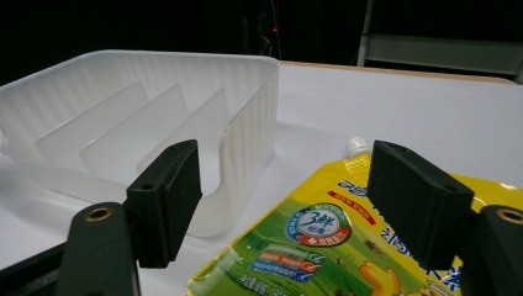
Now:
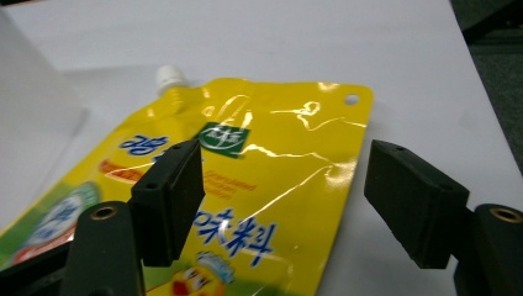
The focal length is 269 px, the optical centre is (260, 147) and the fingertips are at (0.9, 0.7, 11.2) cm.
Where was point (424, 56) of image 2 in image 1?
out of view
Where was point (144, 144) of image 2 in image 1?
[356, 189]
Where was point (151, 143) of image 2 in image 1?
[360, 189]
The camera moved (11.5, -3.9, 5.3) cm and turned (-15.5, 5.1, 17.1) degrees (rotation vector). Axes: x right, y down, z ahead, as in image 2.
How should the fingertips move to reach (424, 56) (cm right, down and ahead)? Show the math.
Match in image 1: out of view, so can't triangulate
Depth: about 17.0 cm
Right of the camera = (x - centre x) * depth / focal length = (424 - 260) * 17.0 / 269 = 10.4 cm
Down from the camera = (y - centre y) * depth / focal length = (56 - 147) * 17.0 / 269 = -5.8 cm
From the fingertips = (right, down, depth) - fingertips = (10.4, -5.8, 17.0) - (0.9, 0.7, 11.2) = (9.5, -6.5, 5.8) cm
Between the fingers? no
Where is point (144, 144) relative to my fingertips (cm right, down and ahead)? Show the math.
Match in image 1: (356, 189)
Lens distortion: small
With the camera's turn undone = (356, 189) rotated by (15.5, -5.1, -17.1) degrees = (328, 91)
Shift in x = 328 - 144 = 184 px
Pixels from centre = 328 - 260 = 68 px
Depth = (focal length * move right - pixels from centre * move ahead) / shift = (269 * 11.5 - 68 * 5.3) / 184 = (3093.5 - 360.4) / 184 = 2733.1 / 184 = 14.9 cm
Right of the camera = (x - centre x) * depth / focal length = (144 - 260) * 14.9 / 269 = -6.4 cm
Down from the camera = (y - centre y) * depth / focal length = (144 - 147) * 14.9 / 269 = -0.2 cm
From the fingertips = (right, down, depth) - fingertips = (-6.4, -0.2, 14.9) - (0.9, 0.7, 11.2) = (-7.3, -0.9, 3.7) cm
Between the fingers? no
